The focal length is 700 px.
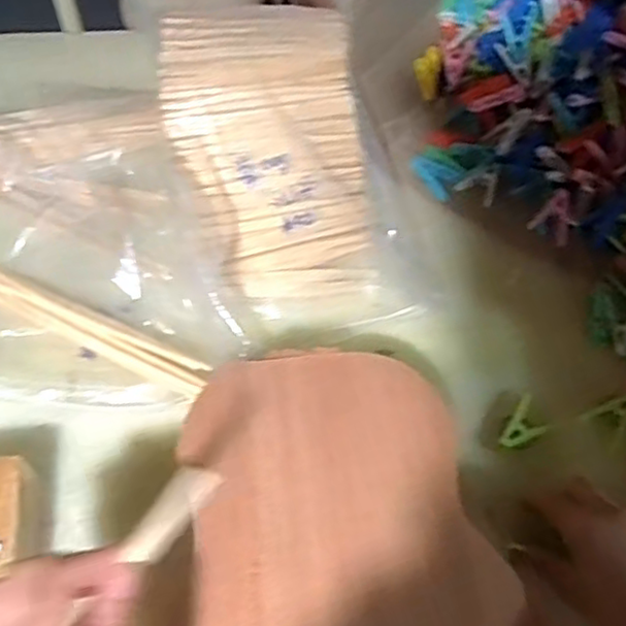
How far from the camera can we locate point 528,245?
68.7 centimetres

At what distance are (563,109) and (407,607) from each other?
1.688ft

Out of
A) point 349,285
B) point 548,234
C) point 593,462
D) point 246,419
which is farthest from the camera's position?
point 548,234

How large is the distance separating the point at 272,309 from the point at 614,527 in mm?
316

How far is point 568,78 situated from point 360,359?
392 mm

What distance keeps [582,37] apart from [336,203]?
0.301 m

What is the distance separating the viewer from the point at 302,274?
62.9cm

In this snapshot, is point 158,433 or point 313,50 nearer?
point 158,433

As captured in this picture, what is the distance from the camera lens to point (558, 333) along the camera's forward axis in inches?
25.18

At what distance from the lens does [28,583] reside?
34.2 cm

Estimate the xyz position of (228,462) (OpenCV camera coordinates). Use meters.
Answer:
(-0.059, 0.105, 0.488)

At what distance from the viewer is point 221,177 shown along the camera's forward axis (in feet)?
2.121

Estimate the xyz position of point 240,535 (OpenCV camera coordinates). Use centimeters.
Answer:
(-4.8, 14.8, 46.1)

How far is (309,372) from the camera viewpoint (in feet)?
1.721

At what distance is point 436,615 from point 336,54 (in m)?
0.490

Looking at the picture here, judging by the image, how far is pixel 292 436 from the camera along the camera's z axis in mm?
501

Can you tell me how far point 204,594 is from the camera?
447 millimetres

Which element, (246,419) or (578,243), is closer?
(246,419)

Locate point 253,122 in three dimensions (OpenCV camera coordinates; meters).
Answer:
(-0.054, -0.171, 0.625)

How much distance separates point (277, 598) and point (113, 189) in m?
0.428

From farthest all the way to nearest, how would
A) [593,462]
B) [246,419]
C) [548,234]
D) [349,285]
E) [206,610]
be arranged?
[548,234]
[349,285]
[593,462]
[246,419]
[206,610]

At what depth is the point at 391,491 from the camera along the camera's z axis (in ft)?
1.564

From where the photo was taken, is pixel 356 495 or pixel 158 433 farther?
pixel 158 433
